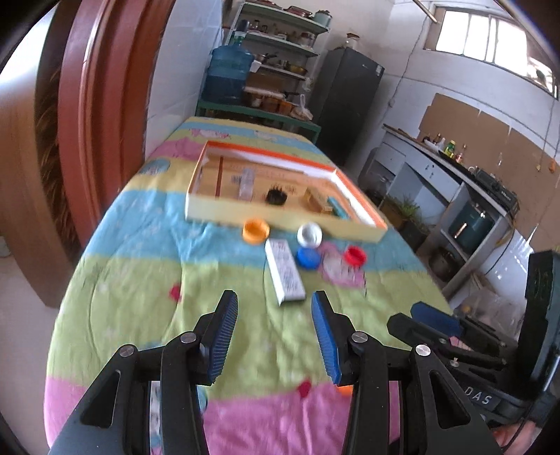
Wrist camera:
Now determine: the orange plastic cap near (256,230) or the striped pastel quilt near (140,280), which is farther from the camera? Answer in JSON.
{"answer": "orange plastic cap"}
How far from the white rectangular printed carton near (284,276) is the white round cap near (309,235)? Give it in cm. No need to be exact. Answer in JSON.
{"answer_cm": 9}
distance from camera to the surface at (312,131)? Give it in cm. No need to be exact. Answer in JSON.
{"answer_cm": 133}
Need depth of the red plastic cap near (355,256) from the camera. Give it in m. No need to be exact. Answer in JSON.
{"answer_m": 0.28}
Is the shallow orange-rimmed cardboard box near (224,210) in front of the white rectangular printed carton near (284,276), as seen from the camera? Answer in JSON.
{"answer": false}
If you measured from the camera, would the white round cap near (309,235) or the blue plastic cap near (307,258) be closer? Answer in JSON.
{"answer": "blue plastic cap"}
